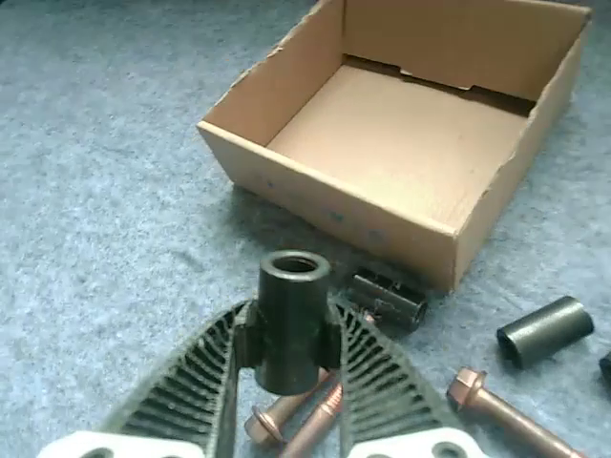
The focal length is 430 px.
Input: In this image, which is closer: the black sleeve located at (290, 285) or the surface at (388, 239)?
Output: The black sleeve located at (290, 285)
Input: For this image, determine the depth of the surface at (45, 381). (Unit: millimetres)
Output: 231 mm
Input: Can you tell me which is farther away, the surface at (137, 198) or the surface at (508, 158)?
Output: The surface at (137, 198)
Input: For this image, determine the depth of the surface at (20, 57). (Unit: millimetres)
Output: 450 mm
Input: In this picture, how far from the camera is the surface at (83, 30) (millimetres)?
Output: 450 mm
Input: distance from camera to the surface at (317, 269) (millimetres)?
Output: 109 mm
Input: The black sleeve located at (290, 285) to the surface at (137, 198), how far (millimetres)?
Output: 223 mm
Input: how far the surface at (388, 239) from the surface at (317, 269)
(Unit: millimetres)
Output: 95 mm
